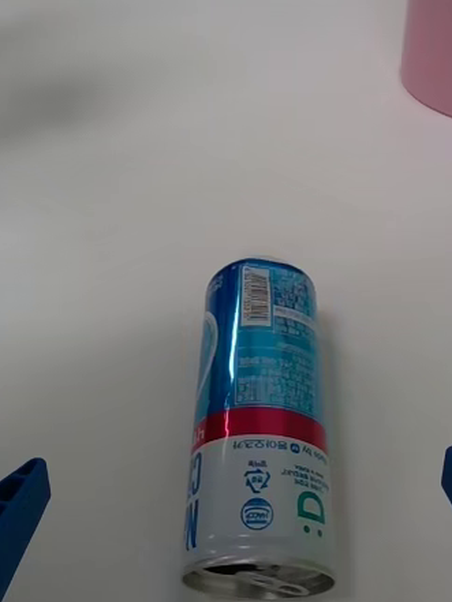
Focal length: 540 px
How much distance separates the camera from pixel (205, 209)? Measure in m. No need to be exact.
The camera sees pixel (205, 209) at a depth of 0.35 m.
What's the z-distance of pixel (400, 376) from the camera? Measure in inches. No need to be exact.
Looking through the camera, pixel (400, 376) is about 10 in away.
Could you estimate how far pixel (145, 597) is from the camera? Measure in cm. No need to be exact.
The estimated depth of pixel (145, 597) from the camera is 20 cm.
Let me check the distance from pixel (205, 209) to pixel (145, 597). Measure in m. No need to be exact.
Pixel (205, 209) and pixel (145, 597) sit about 0.23 m from each other.
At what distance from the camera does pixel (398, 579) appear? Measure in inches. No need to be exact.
Seen from the camera, pixel (398, 579) lies at a depth of 8 in.
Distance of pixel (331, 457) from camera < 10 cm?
no
